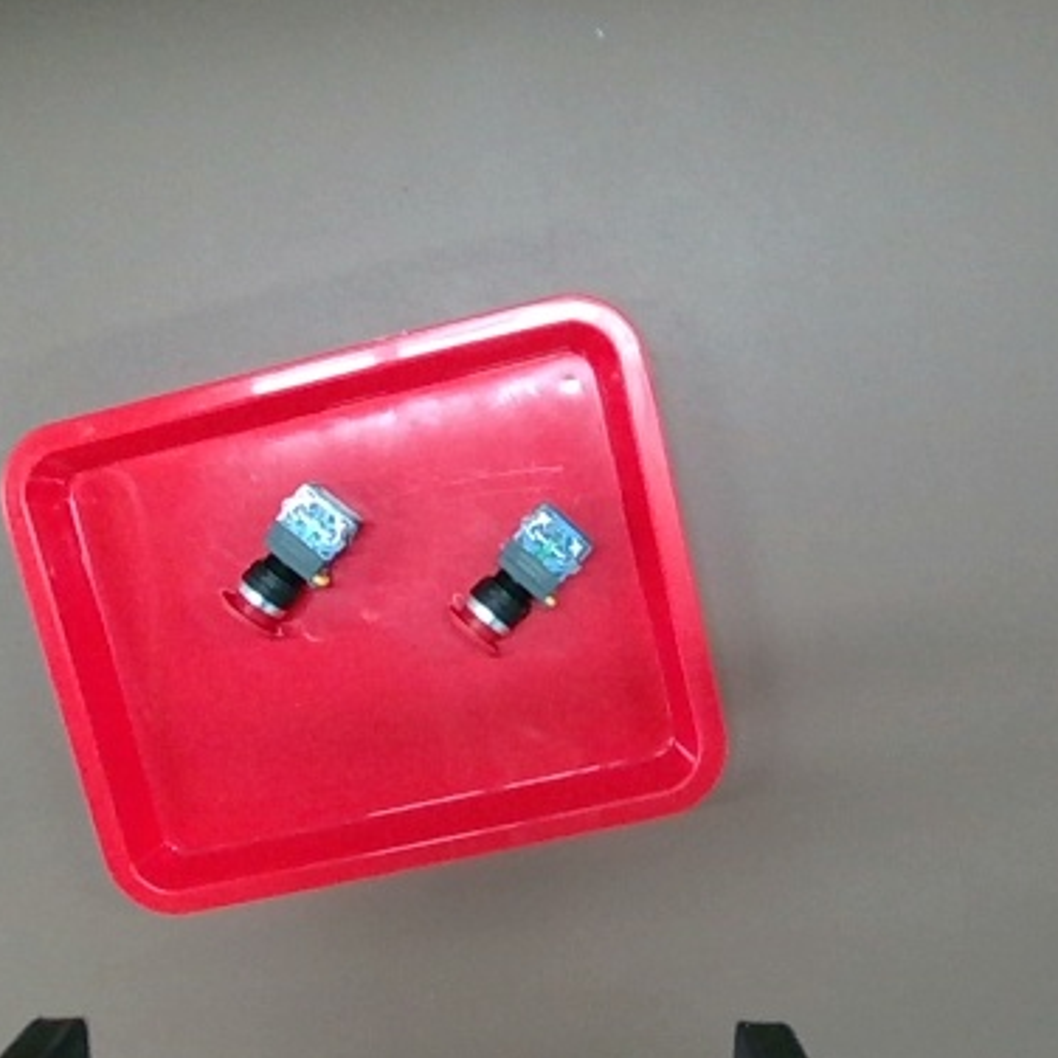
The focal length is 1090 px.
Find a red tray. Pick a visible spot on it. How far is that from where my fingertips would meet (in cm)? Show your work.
Where the fingertips would meet: pixel (415, 1046), depth ≈ 16.4 cm
Red tray: pixel (347, 747), depth ≈ 58.6 cm
Forward = object depth - fingertip depth = 58.6 - 16.4 = 42.2 cm
Right of the fingertips ≈ -6.3 cm
Down from the fingertips ≈ -0.2 cm
Straight-line distance = √(forward² + right² + down²) = √(42.2² + (-6.3)² + (-0.2)²) = 42.7 cm
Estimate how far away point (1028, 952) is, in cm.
58.2
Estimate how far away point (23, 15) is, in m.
0.541
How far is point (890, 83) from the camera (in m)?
0.523
